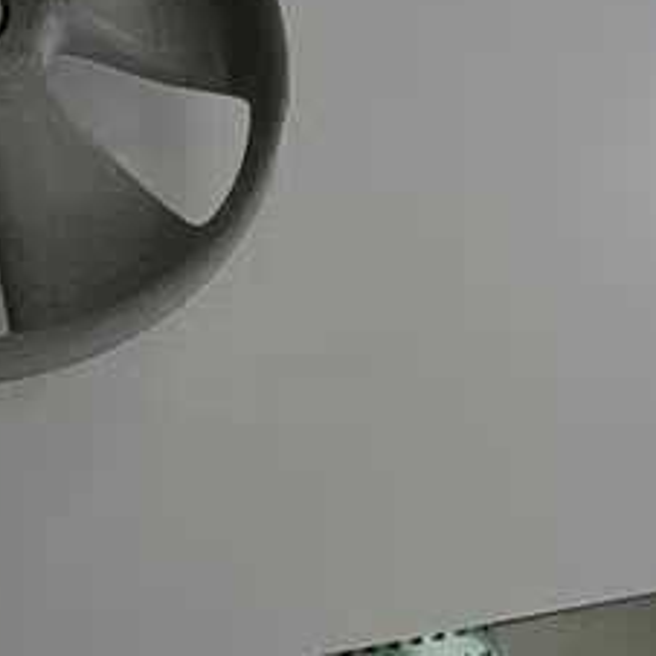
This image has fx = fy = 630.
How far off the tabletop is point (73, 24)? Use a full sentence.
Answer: Relative to the tabletop, the height of point (73, 24) is 9.0 centimetres.
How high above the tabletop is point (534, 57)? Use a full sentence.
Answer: Point (534, 57) is 0.0 centimetres above the tabletop.
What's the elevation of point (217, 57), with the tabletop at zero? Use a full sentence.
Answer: Measured up from the tabletop, point (217, 57) is at 6.4 centimetres.
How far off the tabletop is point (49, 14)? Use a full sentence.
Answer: Measured up from the tabletop, point (49, 14) is at 10.1 centimetres.
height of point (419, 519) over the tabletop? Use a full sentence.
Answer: Measured up from the tabletop, point (419, 519) is at 0.0 centimetres.
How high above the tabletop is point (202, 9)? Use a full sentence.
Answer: Measured up from the tabletop, point (202, 9) is at 7.2 centimetres.
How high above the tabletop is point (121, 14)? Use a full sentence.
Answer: Relative to the tabletop, the height of point (121, 14) is 7.8 centimetres.
